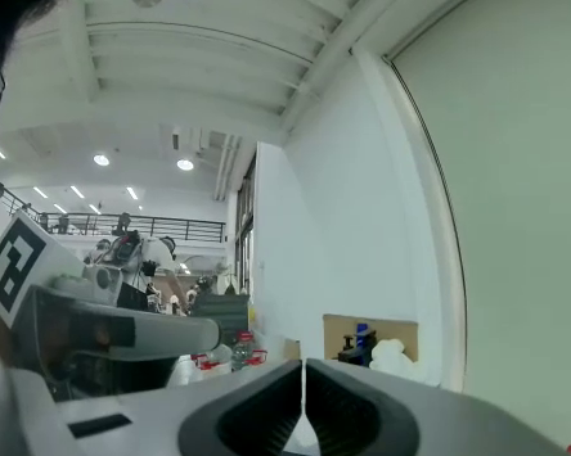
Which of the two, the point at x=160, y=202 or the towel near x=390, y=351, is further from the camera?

point at x=160, y=202

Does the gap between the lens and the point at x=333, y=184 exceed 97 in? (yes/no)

no

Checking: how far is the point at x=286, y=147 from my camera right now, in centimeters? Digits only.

203.6

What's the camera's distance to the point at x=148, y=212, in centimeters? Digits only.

603.4

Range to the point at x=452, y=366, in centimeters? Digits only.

40.0

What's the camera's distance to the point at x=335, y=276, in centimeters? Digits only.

100.9

